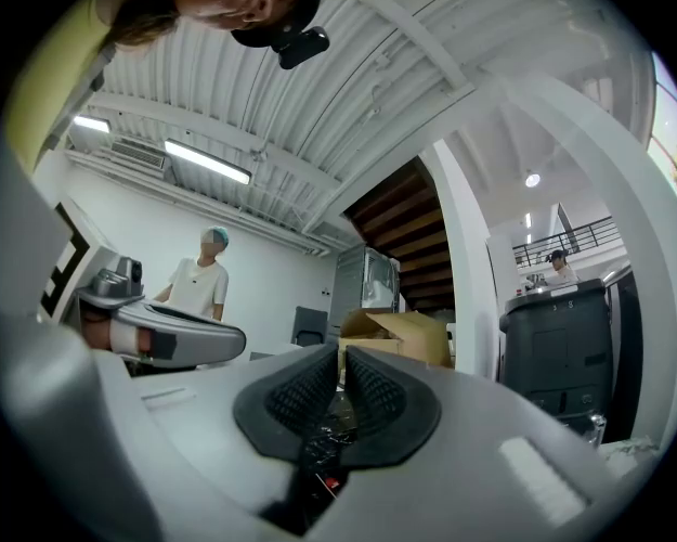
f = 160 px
In terms of distance to the camera, which is greater: point (272, 133) or point (256, 214)?
1) point (256, 214) 2) point (272, 133)

1)

How far does the camera sit from point (382, 336)?
1) 0.35 meters 2) 0.62 meters 3) 1.11 meters

3)

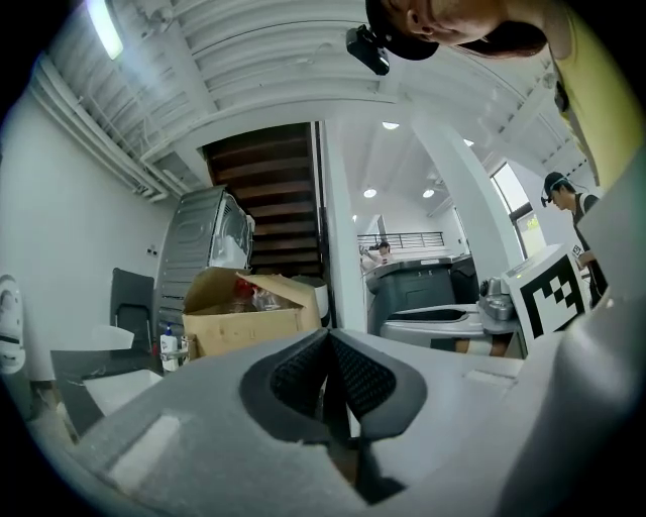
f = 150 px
In terms of distance to the camera, which is greater: point (305, 282) or point (282, 208)?
1) point (282, 208) 2) point (305, 282)

1)

How far does the camera sit from point (305, 300)?
1) 0.53 meters 2) 0.28 meters

1)

